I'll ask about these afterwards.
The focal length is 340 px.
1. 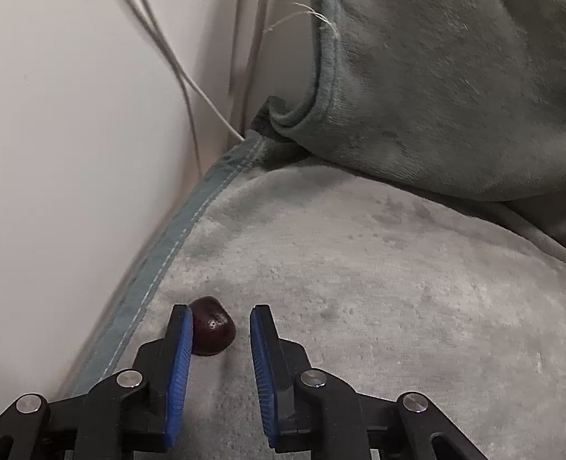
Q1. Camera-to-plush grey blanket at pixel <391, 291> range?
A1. 16.7 cm

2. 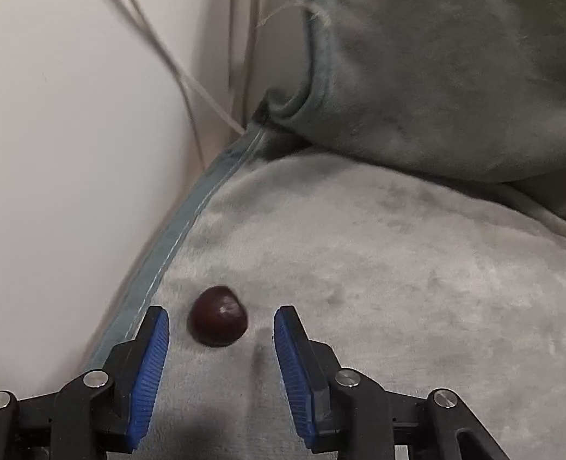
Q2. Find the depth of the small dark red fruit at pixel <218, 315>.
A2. 12.0 cm

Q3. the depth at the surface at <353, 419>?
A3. 6.5 cm

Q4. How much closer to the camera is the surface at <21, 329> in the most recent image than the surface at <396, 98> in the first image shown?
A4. 12.4 cm

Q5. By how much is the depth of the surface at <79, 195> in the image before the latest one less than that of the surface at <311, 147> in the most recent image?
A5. 12.8 cm

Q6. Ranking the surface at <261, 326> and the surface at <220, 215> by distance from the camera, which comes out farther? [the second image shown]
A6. the surface at <220, 215>

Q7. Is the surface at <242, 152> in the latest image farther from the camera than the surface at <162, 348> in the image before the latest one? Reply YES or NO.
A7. YES

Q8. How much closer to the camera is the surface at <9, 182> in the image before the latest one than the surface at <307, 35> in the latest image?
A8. 9.8 cm

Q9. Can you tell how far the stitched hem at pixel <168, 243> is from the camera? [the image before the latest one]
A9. 15.5 cm

